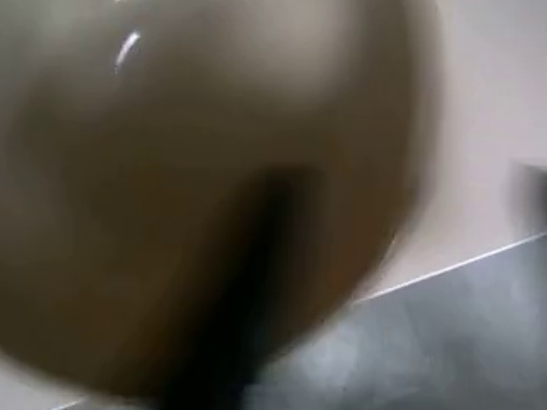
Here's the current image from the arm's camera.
- Estimate the distance that separates point [96, 163] and the bowl at [141, 110]. No need to be exact. Spell it out.
- Twenty-two millimetres
- Please report the distance between the lens and point [444, 83]. No need to be exact. Spell it out.
- One hundred eighty-two millimetres
- How far does the camera sit from the bowl at [141, 110]? No need to be exact. Spell it out.
- One hundred eighty-six millimetres
